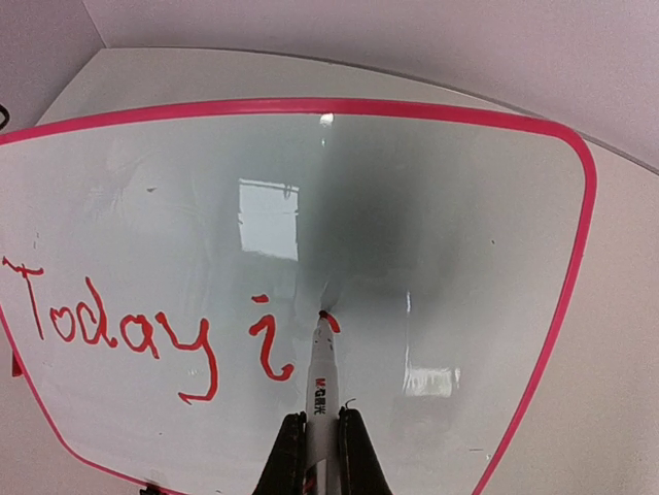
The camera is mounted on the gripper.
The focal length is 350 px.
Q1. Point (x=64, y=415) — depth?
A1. 22.0 cm

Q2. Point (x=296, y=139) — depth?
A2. 12.8 cm

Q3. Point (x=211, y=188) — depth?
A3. 13.8 cm

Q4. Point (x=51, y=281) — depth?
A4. 17.0 cm

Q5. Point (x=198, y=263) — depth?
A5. 15.2 cm

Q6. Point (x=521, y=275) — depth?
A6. 13.9 cm

